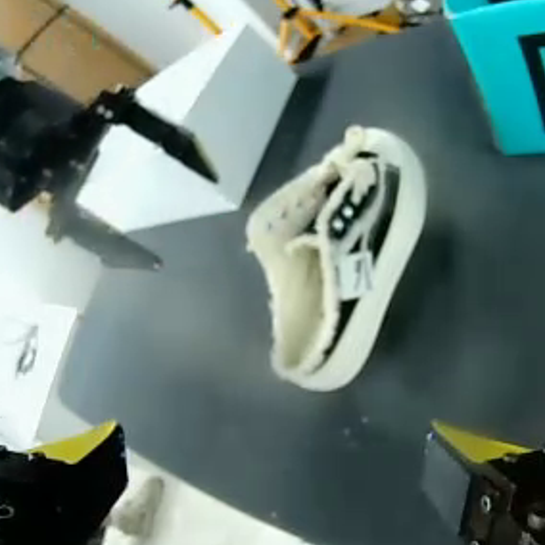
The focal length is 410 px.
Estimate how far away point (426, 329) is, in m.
0.31
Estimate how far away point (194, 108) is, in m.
0.49
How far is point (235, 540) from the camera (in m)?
1.15
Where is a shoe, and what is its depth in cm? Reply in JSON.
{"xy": [334, 236], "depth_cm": 30.4}
